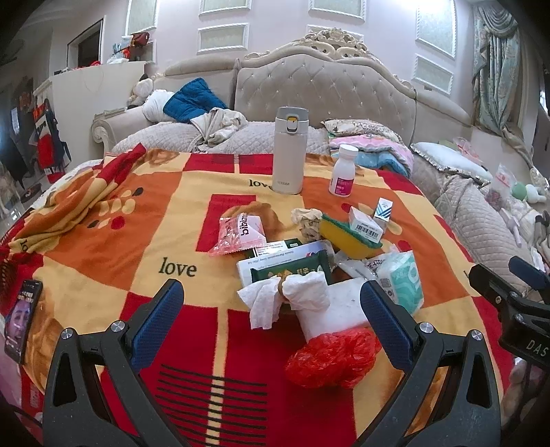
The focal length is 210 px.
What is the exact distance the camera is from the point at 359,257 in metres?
0.248

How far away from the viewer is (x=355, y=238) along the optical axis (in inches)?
9.09

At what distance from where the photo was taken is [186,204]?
37.2 centimetres

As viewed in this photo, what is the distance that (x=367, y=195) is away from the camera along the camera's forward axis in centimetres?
45.0

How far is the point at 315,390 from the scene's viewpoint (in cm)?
15.2

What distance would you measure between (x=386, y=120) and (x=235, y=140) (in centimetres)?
115.9

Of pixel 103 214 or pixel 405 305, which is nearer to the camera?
pixel 405 305

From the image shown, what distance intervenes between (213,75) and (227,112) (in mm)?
548

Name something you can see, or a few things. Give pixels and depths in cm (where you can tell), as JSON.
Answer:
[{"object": "teal tissue pack", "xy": [402, 280], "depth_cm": 20.0}, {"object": "white pill bottle", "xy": [342, 170], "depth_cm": 40.6}, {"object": "phone", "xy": [22, 320]}, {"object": "red plastic bag", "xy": [332, 356], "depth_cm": 14.0}, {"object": "pink snack packet", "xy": [241, 234], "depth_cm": 26.4}, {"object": "beige flask", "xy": [289, 151], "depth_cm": 37.2}]

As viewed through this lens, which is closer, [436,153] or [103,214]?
[103,214]

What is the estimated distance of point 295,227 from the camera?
0.343m

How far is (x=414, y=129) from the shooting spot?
4.495 feet

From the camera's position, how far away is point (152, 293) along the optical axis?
226 millimetres

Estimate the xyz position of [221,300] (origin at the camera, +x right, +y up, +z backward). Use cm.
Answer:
(-6.0, -8.9, -23.2)

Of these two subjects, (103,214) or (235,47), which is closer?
(103,214)

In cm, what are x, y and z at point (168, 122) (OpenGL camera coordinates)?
(-81.9, 81.2, -139.4)

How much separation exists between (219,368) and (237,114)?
135.6 centimetres

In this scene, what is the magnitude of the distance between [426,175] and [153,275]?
137.9 centimetres
